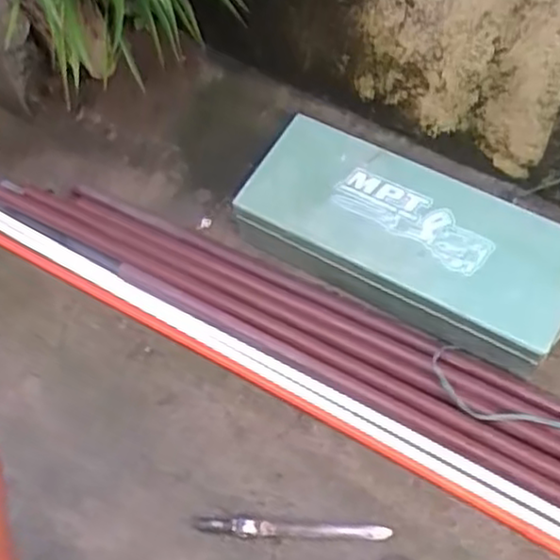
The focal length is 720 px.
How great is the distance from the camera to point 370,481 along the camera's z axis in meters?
1.33

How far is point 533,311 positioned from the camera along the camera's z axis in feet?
4.31

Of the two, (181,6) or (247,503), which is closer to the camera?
(247,503)

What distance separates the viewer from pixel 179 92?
1.71 meters

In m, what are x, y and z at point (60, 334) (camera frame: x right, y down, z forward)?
(-0.462, 0.114, 1.515)

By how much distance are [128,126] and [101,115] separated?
74 millimetres

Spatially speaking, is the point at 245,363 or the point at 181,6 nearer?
the point at 245,363

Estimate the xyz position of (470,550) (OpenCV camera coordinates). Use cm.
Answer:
(33.6, 47.5, 126.9)

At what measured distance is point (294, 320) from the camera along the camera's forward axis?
58.40 inches

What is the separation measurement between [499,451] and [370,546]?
0.30 metres

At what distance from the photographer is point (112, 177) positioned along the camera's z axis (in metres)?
1.66

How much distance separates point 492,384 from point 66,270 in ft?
3.05

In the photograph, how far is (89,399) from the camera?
4.673ft

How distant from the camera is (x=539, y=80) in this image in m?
1.39

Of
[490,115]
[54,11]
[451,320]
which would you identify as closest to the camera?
[54,11]

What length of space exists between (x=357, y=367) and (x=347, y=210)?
313 millimetres

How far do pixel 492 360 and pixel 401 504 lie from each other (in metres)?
0.33

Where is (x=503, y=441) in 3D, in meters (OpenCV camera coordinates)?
(0.417, 0.301, 1.341)

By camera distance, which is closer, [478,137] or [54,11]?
[54,11]

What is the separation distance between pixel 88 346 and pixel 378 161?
0.71 metres

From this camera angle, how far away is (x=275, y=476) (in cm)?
134.7

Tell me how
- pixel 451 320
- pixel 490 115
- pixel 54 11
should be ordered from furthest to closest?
pixel 490 115 → pixel 451 320 → pixel 54 11

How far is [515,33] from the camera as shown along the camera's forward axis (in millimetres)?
1356
